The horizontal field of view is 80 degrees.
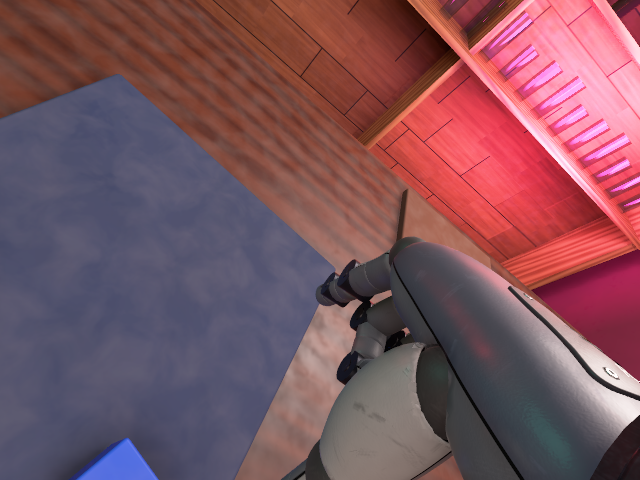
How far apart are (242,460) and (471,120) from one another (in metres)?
2.263

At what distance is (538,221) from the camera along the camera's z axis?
259.9cm

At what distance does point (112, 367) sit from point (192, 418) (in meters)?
0.095

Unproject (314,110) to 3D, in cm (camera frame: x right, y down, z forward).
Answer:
(-1.3, -29.8, 87.6)

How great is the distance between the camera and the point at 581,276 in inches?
103.45

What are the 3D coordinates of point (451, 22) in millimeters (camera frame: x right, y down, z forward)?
(625, -1034, 1806)

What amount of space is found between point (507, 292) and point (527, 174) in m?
2.629

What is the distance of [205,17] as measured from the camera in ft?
2.577

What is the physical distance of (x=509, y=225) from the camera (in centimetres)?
267.7

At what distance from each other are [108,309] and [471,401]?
1.323 ft

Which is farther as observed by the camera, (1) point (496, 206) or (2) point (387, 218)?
(1) point (496, 206)

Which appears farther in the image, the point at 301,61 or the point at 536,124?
the point at 301,61

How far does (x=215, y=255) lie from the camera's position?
50.1cm

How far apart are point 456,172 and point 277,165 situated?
2.047 metres

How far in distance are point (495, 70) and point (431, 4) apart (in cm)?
47.8

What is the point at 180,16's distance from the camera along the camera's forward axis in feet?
2.417

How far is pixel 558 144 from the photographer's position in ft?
6.651

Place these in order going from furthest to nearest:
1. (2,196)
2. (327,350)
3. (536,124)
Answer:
1. (536,124)
2. (327,350)
3. (2,196)

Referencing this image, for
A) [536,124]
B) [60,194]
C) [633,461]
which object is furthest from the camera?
[536,124]

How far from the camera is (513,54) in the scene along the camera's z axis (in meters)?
1.939

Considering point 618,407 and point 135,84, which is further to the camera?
point 135,84

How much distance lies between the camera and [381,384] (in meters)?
0.095

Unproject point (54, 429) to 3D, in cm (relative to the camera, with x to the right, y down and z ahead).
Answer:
(-22.6, 16.1, 32.4)
